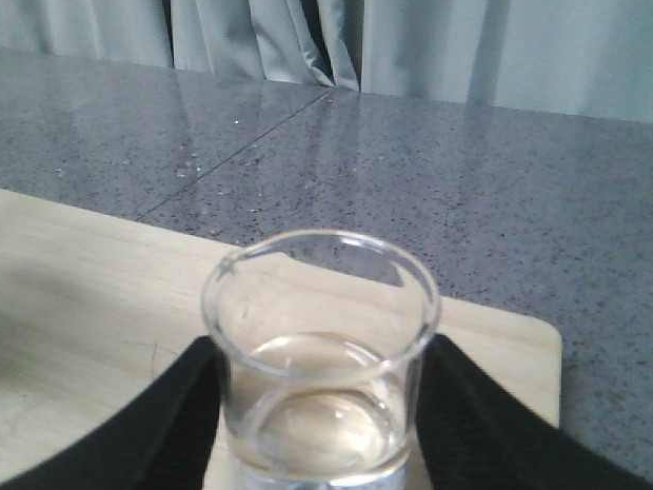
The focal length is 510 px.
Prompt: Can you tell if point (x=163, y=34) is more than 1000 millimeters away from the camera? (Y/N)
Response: N

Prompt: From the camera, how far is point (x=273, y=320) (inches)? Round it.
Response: 5 inches

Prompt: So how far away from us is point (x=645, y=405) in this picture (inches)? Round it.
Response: 7 inches

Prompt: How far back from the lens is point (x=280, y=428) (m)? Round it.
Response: 0.11 meters

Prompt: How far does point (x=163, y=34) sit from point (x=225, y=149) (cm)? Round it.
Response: 29 centimeters

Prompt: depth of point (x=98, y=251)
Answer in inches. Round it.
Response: 9 inches

